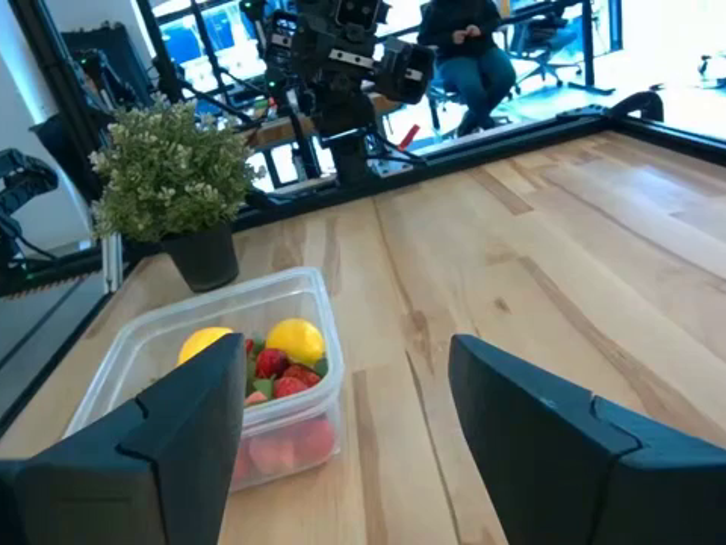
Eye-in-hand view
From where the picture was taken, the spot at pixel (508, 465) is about 8.6 centimetres away.
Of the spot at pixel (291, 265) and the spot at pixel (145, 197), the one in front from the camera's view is the spot at pixel (145, 197).
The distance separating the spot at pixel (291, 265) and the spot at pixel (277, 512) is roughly 34.0 centimetres.
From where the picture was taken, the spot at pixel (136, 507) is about 5.0 centimetres away.
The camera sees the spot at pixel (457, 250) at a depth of 51.6 centimetres.
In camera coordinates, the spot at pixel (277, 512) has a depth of 27.7 centimetres.
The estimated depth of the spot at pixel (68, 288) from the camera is 73.4 centimetres.
